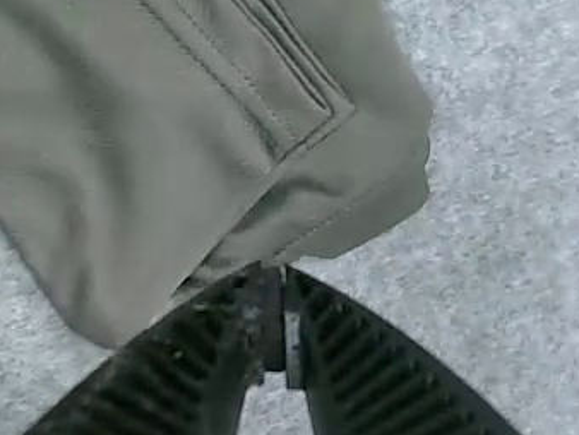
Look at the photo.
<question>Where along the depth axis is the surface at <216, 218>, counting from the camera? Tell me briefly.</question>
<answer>Maybe 9.4 in.</answer>
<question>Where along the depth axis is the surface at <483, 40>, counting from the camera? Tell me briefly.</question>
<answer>Maybe 9.5 in.</answer>
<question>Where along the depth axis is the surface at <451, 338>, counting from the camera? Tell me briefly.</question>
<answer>Maybe 11.1 in.</answer>
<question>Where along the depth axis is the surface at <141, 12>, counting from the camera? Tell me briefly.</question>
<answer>Maybe 8.3 in.</answer>
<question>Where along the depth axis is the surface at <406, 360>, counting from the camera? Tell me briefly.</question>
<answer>Maybe 4.3 in.</answer>
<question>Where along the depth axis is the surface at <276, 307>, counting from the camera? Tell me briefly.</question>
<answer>Maybe 4.9 in.</answer>
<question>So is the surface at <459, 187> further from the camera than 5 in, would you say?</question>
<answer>Yes</answer>
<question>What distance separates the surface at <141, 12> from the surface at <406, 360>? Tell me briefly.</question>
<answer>Around 5.5 in.</answer>
